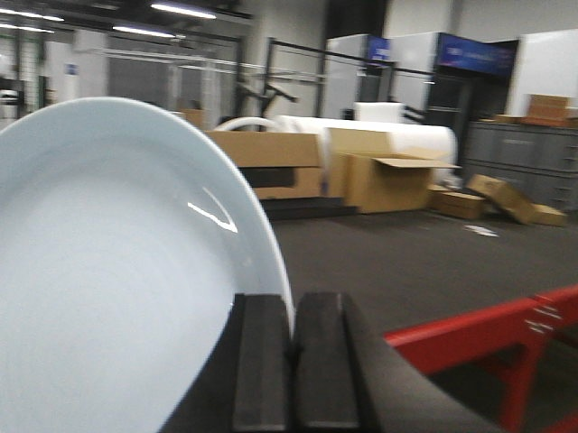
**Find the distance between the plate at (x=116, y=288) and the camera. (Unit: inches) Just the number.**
7.0

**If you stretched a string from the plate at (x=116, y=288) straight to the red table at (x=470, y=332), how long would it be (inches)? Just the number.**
31.7

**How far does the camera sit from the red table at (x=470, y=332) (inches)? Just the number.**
33.0

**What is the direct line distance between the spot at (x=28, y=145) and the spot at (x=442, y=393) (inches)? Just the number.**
7.0

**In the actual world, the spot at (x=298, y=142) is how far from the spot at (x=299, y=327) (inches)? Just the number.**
51.0

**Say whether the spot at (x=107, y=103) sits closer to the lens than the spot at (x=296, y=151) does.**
Yes.

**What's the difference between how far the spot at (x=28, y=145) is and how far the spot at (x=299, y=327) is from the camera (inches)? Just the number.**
3.3

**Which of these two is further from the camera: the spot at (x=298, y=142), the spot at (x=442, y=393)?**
spot at (x=298, y=142)

